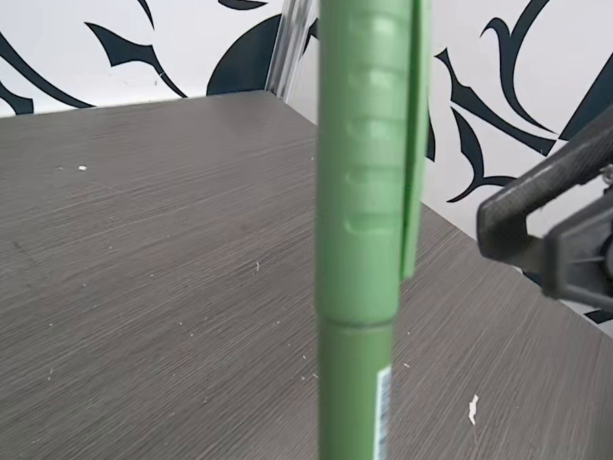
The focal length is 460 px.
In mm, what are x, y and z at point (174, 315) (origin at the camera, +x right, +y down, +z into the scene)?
(-109, 69, 392)

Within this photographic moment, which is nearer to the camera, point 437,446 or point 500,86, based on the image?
point 437,446

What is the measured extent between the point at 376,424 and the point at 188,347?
33.1 cm

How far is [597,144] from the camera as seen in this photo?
13.1cm

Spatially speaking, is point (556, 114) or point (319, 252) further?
point (556, 114)

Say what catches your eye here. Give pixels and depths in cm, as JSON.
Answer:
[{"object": "pen", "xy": [357, 418], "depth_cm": 6.2}]

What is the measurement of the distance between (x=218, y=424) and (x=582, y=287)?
11.25 inches

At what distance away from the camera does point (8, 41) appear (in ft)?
1.78

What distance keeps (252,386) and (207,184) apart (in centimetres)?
27.3

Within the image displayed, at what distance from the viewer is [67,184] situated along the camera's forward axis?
1.588ft

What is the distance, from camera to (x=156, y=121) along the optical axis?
0.64 meters

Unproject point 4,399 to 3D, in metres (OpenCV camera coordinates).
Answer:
(-0.192, 0.103, 0.301)

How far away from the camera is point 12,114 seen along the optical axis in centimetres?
58.2

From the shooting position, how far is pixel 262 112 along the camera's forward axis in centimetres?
76.6

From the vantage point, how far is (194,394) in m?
0.34

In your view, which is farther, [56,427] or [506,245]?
[56,427]

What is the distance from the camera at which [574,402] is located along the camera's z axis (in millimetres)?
450

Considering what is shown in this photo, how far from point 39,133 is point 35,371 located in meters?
0.30
